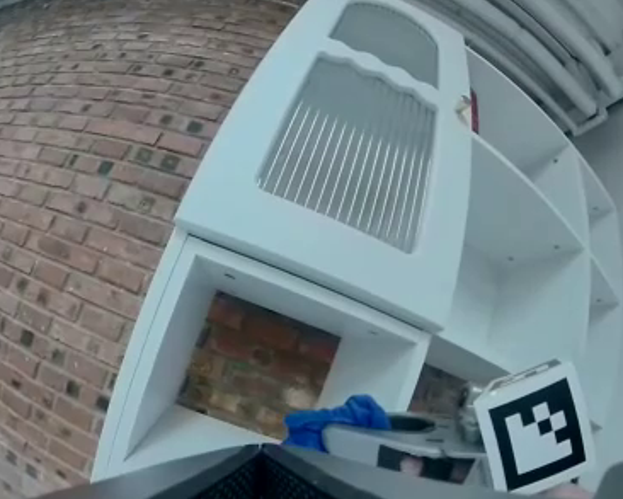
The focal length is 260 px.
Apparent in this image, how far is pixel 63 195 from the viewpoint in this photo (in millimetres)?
483

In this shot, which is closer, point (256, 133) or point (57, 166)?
point (256, 133)

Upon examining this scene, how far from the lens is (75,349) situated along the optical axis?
0.39 metres

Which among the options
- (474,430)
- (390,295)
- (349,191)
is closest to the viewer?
(474,430)

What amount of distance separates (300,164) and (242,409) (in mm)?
476

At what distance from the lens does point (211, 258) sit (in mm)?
237

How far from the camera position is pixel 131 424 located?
0.17m

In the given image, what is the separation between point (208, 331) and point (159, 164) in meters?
0.42

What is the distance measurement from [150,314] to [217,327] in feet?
1.01

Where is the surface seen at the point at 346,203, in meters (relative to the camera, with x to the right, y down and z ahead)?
(0.037, -0.048, 0.280)

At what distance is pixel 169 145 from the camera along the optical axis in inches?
23.04

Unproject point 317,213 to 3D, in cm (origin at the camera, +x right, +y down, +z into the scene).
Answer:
(0.6, -3.5, 26.0)

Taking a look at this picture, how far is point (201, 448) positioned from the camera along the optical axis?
0.810 feet

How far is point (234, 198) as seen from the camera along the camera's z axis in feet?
0.80

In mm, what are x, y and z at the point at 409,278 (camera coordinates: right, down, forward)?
(101, 27, 266)

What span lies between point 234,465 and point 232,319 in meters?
0.47

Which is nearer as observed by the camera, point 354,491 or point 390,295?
point 354,491

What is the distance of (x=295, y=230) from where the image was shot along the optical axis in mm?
248

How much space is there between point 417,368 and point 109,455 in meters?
0.34

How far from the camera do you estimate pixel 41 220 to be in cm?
45.0

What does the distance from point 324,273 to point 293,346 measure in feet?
1.10

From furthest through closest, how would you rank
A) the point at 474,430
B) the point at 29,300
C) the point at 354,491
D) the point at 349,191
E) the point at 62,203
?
the point at 62,203, the point at 29,300, the point at 349,191, the point at 474,430, the point at 354,491

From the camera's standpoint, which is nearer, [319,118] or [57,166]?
[319,118]
